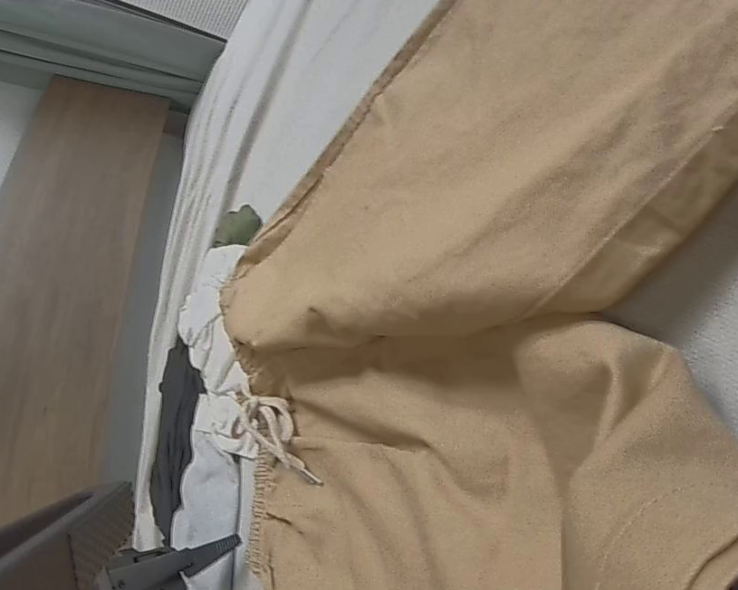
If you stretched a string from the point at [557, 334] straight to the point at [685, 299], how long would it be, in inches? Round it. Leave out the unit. 2
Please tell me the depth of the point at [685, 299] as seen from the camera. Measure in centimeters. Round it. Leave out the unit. 14
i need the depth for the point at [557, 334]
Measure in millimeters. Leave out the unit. 169
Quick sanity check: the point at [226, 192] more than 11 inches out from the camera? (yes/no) yes
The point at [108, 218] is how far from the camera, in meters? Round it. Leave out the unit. 1.12
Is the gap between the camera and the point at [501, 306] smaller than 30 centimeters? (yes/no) yes
